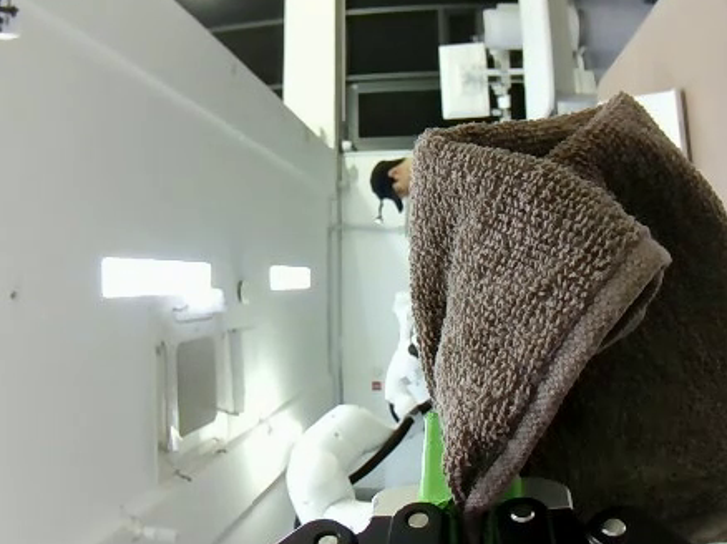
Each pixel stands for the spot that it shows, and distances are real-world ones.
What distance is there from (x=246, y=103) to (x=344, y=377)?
313.3 cm

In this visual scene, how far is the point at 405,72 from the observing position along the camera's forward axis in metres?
6.463

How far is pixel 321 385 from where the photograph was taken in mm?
5646

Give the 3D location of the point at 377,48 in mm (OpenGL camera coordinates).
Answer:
(166, 2504, -6494)

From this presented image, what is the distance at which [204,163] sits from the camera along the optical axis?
3456 millimetres

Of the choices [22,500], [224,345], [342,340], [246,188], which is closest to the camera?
[22,500]

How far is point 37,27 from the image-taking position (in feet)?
6.432

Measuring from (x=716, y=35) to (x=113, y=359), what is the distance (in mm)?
2546

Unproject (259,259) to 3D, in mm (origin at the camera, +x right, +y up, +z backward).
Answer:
(-742, 89, -4296)

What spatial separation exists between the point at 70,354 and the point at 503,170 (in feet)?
7.978

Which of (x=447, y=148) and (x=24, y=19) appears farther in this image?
(x=24, y=19)

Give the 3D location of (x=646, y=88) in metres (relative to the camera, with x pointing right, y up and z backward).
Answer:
(0.403, 0.260, -0.772)

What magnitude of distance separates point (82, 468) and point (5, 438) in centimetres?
46.9

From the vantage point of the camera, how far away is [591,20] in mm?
3884

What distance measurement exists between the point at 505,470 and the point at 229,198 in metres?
3.817

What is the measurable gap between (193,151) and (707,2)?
10.225ft

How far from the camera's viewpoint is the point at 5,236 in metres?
1.858

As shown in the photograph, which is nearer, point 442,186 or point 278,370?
point 442,186

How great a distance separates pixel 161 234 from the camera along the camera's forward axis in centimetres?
294.6

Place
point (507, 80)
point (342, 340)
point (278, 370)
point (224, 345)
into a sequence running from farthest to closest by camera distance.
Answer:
1. point (342, 340)
2. point (507, 80)
3. point (278, 370)
4. point (224, 345)

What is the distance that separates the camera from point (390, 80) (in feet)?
21.254

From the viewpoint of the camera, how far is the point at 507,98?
5.095 meters

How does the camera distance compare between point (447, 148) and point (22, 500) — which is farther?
point (22, 500)
